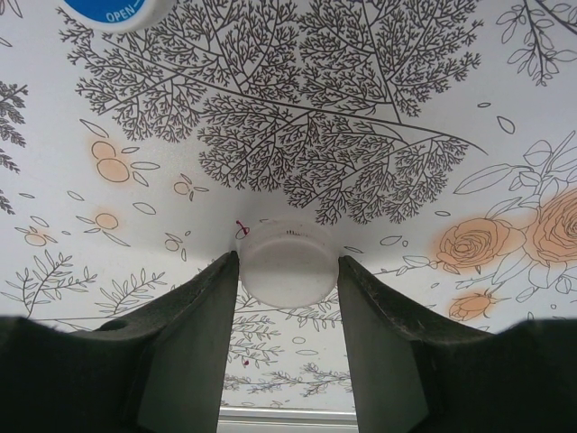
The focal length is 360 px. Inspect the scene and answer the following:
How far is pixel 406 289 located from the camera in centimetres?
15.9

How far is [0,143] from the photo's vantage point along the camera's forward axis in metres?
0.121

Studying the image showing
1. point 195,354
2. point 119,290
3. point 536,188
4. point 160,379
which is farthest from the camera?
point 119,290

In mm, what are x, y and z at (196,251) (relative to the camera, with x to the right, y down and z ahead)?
(-39, 15, 147)

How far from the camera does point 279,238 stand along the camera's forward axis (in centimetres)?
13.4

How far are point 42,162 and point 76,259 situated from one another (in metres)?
0.046

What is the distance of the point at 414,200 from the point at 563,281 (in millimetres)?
86

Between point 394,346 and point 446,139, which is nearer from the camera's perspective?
point 394,346

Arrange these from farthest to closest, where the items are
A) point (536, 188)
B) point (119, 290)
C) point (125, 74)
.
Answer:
point (119, 290) → point (536, 188) → point (125, 74)

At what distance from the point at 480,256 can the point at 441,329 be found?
0.299 feet

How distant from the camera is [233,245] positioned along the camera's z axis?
5.73 inches

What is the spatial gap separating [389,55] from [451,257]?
87 millimetres

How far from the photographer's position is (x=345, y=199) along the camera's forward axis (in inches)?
5.22

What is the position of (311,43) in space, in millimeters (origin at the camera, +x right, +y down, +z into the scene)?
(6, -50, 102)

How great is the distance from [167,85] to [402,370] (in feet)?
0.330

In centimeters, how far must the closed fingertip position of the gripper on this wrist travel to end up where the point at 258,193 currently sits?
3.4

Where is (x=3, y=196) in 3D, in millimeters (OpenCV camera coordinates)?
(-109, -7, 133)

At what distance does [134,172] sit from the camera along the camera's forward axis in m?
0.127

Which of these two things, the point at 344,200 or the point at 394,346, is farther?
the point at 344,200

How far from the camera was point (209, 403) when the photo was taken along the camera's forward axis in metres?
0.099

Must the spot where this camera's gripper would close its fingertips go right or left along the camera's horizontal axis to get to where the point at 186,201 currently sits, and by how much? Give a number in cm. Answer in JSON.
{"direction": "left", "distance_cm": 3.7}

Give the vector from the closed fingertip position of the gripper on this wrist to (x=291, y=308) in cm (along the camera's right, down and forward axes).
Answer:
(0.2, 2.1, 0.2)

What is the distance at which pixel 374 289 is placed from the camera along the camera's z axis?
0.103 meters

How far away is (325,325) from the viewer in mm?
174

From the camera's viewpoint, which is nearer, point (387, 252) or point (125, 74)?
point (125, 74)

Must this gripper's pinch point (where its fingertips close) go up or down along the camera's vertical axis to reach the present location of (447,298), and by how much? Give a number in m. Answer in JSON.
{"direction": "down", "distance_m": 0.019}

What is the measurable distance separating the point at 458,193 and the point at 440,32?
0.057 m
